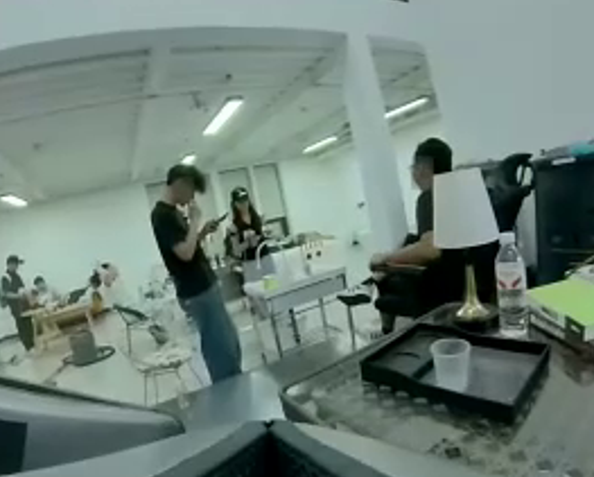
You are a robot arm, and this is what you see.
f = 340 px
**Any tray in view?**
yes

